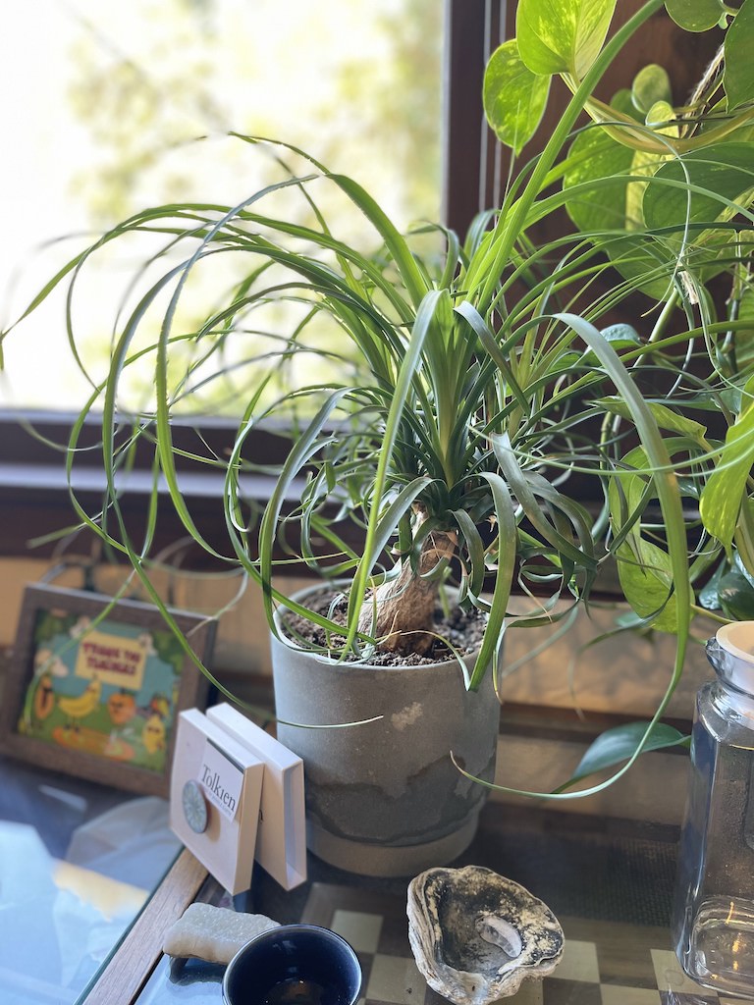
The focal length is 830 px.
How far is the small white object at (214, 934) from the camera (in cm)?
61.0
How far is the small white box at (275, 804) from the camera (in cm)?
64.5
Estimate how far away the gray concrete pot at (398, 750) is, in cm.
62.4
